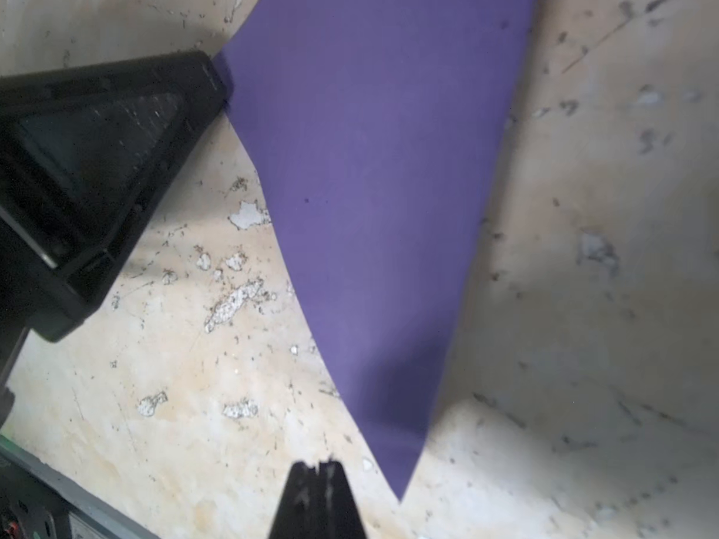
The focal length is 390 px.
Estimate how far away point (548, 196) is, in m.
0.093
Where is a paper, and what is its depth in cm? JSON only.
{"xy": [372, 60], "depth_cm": 10.8}
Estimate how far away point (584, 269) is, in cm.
9.2
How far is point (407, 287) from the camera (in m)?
0.115
